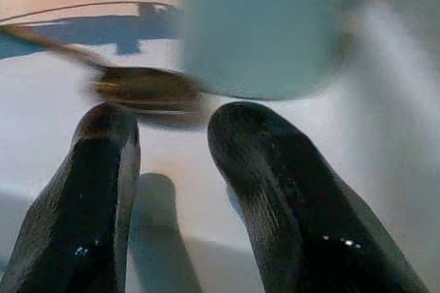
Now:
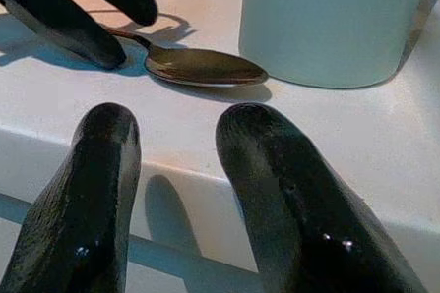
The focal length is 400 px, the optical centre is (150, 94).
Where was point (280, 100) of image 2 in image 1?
hidden
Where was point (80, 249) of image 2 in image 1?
on the gripper
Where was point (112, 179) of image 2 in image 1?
on the gripper
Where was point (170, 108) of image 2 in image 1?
hidden
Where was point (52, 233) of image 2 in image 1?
on the gripper
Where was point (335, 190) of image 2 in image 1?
on the gripper
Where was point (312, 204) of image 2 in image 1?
on the gripper
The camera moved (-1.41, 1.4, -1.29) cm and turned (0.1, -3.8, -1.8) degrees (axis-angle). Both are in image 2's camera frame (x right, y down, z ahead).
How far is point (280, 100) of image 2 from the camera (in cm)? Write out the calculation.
Same point in image 1: hidden, so can't triangulate
Depth by eye ≈ 16.7 cm
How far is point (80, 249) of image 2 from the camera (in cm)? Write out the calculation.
Same point in image 1: it moves with the camera, so can't triangulate
Depth by eye ≈ 5.8 cm
